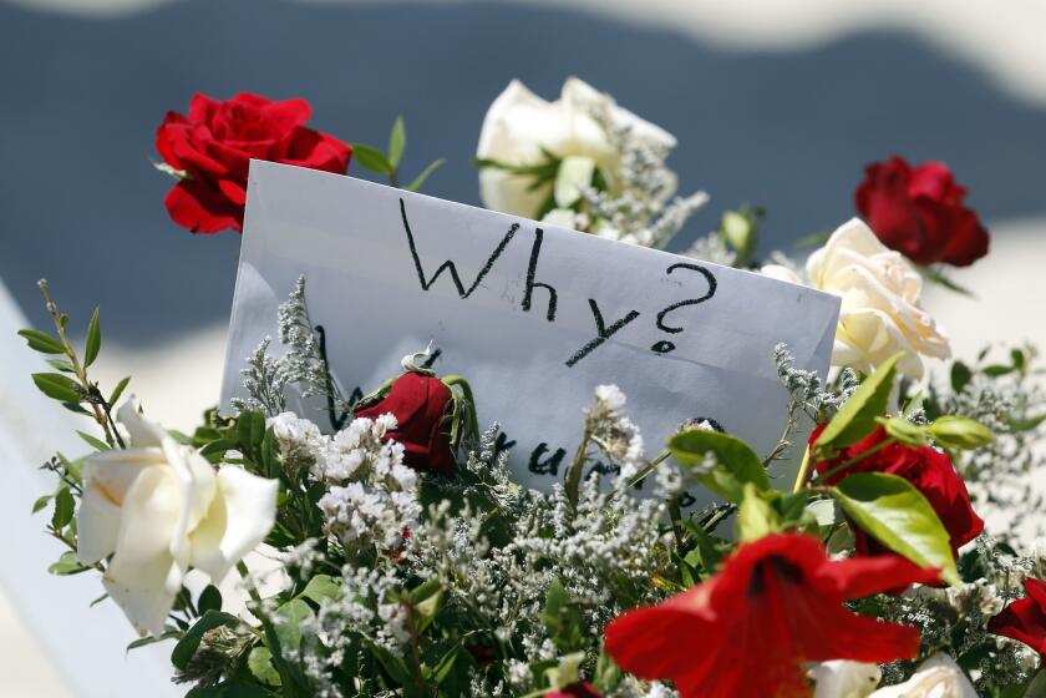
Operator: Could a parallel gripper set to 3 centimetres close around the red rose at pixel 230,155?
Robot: No.
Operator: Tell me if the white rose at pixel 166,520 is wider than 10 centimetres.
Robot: No.
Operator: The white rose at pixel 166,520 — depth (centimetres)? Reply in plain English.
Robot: It's about 59.6 centimetres away.
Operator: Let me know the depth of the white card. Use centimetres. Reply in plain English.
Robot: Looks like 70.4 centimetres.
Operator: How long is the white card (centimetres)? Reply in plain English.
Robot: 23.2 centimetres.
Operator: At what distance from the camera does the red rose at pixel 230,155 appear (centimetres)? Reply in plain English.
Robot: Depth: 73.6 centimetres.
